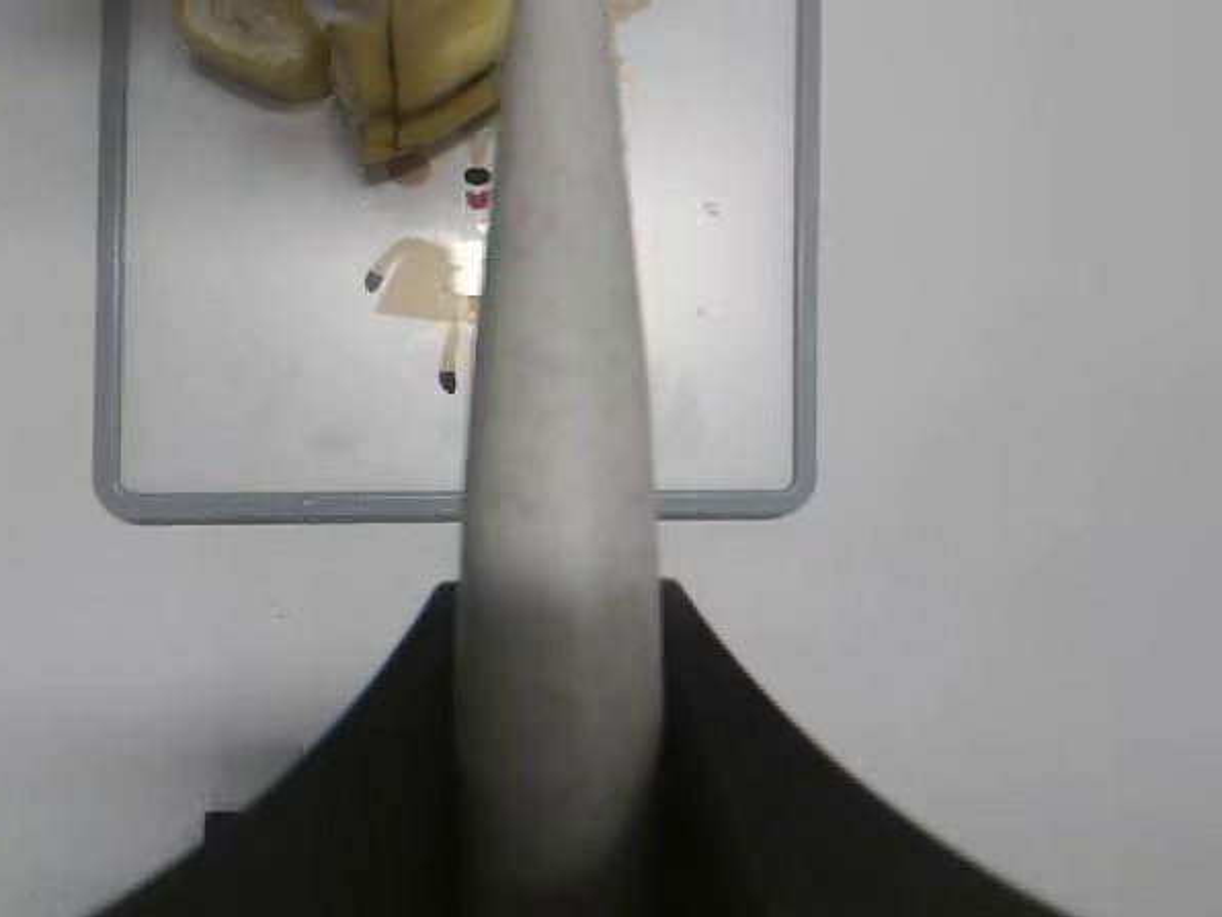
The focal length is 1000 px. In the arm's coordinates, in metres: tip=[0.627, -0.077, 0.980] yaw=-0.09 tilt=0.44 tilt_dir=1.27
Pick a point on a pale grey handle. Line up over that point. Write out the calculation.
Pale grey handle: at (558, 647)
Spot straight below the gripper: (560, 665)
Offset right in the picture ≈ -0.005 m
Offset up in the picture ≈ 0.010 m
Picture right, in the arm's axes = (cos(yaw), sin(yaw)) = (cos(-0.09), sin(-0.09)) = (0.996, -0.090)
Picture up, in the arm's axes = (-sin(yaw), cos(yaw)) = (0.090, 0.996)
Move = offset right × picture right + offset up × picture up = -0.005 × (0.996, -0.090) + 0.010 × (0.090, 0.996) = (-0.004, 0.010) m
New position = tip + move = (0.627, -0.077) + (-0.004, 0.010) = (0.623, -0.067) m
Distance to move = √((-0.004)² + 0.010²) = 0.011 m
Already lined up (within 0.02 m)? 0.011 < 0.02, so yes
